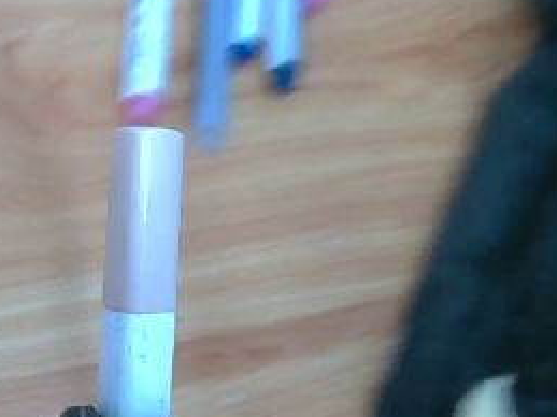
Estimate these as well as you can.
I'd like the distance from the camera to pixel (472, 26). approx. 37.9 centimeters
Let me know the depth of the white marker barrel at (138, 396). approx. 13.2 centimeters
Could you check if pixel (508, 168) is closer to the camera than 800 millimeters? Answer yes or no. yes
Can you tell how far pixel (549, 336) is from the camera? approx. 31.0 centimeters
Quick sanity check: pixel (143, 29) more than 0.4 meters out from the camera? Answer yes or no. no
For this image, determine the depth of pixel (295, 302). approx. 29.1 centimeters
